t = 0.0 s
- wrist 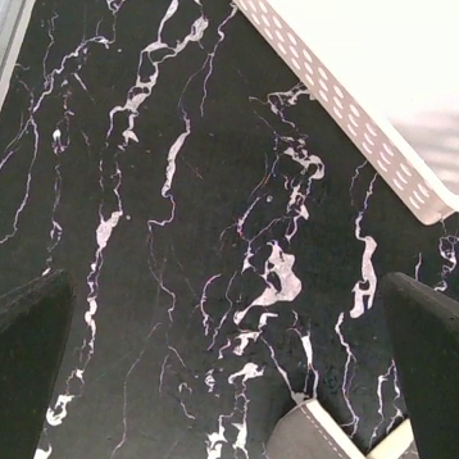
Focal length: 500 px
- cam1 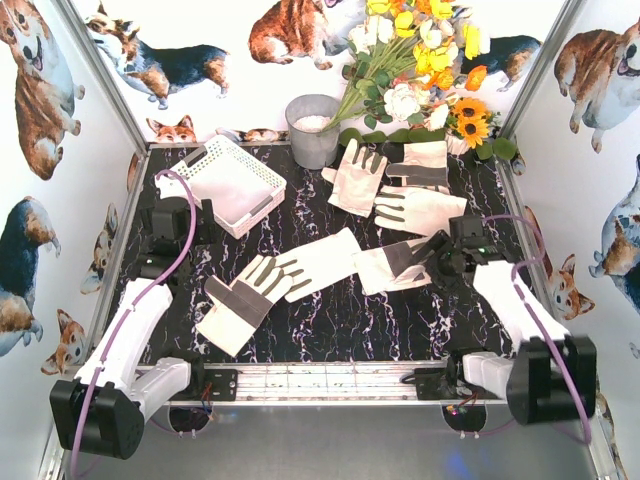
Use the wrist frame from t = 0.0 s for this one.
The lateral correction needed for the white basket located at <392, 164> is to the right.
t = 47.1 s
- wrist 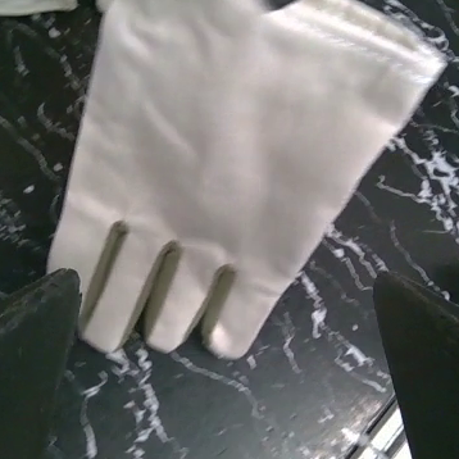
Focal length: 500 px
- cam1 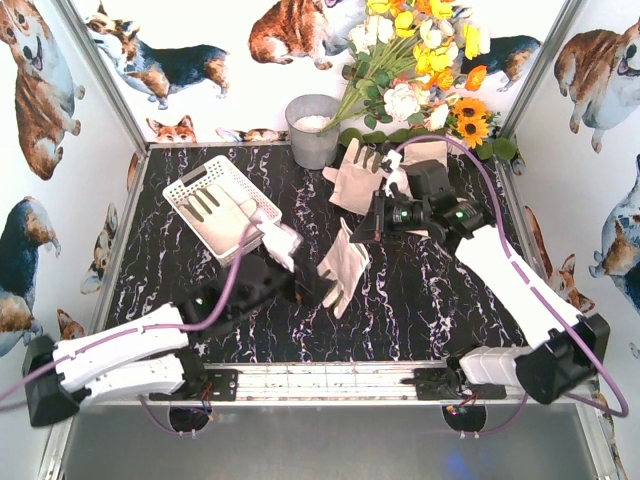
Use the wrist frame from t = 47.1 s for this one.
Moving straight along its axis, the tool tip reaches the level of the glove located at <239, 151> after 0.076 m.
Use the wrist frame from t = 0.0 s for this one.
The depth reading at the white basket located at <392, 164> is 0.286 m.
